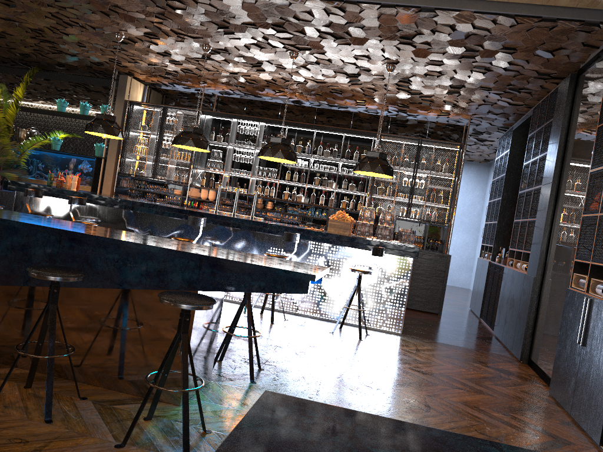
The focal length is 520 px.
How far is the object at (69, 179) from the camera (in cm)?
808.4
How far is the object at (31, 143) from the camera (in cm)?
1129.8
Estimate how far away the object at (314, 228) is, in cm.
713.9
